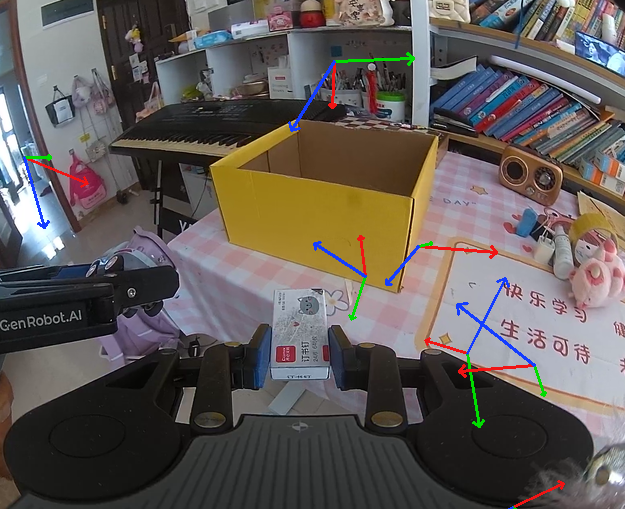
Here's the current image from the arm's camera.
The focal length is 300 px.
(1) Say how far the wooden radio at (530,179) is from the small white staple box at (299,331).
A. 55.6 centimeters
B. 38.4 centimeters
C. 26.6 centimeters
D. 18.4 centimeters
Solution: A
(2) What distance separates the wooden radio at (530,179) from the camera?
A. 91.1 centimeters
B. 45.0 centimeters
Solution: B
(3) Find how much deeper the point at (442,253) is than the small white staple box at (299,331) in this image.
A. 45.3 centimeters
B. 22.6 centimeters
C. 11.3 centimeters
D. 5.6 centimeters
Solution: B
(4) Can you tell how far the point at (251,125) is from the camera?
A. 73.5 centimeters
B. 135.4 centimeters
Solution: A
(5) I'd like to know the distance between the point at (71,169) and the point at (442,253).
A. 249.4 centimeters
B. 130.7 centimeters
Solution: A
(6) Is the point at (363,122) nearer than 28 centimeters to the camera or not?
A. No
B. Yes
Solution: A
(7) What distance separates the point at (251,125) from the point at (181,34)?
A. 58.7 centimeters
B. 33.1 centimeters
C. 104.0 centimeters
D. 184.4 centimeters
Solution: C
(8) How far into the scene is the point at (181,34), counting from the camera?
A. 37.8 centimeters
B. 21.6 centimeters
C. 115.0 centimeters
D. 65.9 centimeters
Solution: C
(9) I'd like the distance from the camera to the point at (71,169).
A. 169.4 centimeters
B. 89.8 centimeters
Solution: A
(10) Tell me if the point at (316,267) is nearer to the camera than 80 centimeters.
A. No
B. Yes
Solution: B
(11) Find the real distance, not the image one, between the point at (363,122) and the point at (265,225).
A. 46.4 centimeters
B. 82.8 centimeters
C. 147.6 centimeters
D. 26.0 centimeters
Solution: A
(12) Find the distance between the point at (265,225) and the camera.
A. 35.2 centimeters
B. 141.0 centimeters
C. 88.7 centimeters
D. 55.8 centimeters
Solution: A
